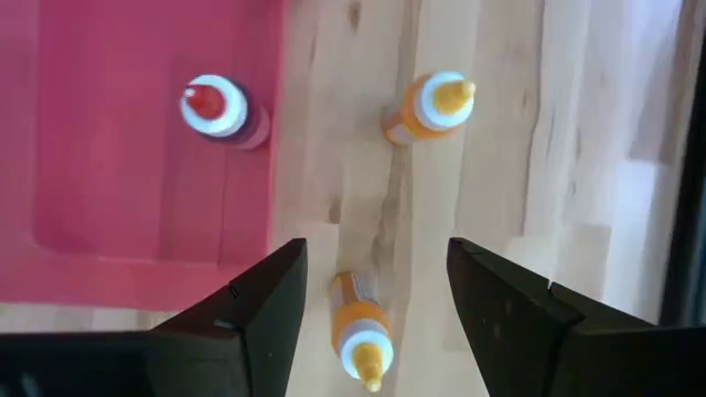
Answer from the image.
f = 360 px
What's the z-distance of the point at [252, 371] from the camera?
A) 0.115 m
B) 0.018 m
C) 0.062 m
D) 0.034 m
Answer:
C) 0.062 m
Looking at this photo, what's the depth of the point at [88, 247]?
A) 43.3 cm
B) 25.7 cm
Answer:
B) 25.7 cm
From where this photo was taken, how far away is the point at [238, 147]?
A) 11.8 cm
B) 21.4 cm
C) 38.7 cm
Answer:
B) 21.4 cm
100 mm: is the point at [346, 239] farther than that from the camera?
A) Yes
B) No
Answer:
A) Yes
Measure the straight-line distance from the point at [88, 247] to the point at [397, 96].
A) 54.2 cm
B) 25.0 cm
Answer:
B) 25.0 cm
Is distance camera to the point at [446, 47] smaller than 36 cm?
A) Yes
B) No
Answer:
A) Yes
